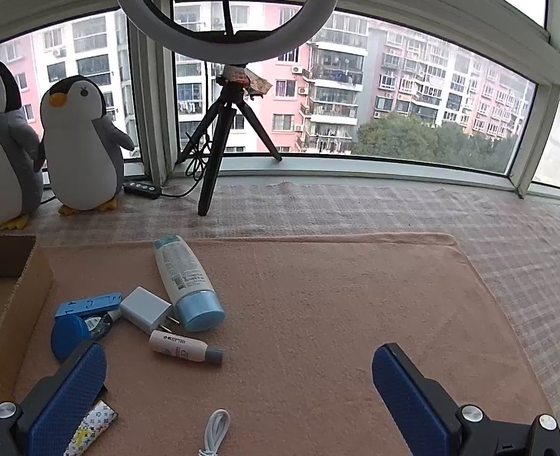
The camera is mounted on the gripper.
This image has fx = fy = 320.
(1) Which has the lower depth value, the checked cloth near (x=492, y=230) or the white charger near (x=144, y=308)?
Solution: the white charger
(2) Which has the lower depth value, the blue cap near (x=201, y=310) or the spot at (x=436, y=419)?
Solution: the spot at (x=436, y=419)
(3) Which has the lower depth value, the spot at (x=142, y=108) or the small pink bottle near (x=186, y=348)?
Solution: the small pink bottle near (x=186, y=348)
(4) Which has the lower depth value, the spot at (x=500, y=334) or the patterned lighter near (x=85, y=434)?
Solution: the patterned lighter near (x=85, y=434)
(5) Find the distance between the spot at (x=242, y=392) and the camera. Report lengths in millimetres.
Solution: 247 millimetres
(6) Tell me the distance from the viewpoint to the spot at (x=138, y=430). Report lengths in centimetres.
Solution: 20.2 centimetres
